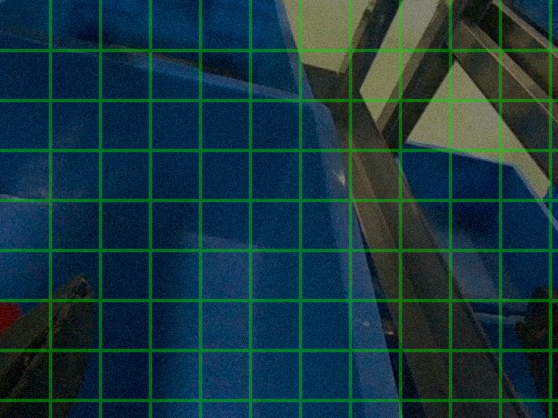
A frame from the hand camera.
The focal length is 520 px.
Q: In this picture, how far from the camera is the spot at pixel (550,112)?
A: 54.8 cm
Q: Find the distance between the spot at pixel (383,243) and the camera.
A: 66.6 cm
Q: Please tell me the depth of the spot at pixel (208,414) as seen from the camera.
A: 38.4 cm
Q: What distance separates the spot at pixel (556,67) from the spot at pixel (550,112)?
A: 10.3 cm
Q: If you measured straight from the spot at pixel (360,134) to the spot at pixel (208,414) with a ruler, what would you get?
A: 57.0 cm
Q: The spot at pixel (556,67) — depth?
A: 61.4 cm
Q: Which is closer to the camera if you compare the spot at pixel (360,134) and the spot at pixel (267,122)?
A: The spot at pixel (267,122)
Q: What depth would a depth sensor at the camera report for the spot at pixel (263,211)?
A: 51.3 cm
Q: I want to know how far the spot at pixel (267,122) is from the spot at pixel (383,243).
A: 28.3 cm
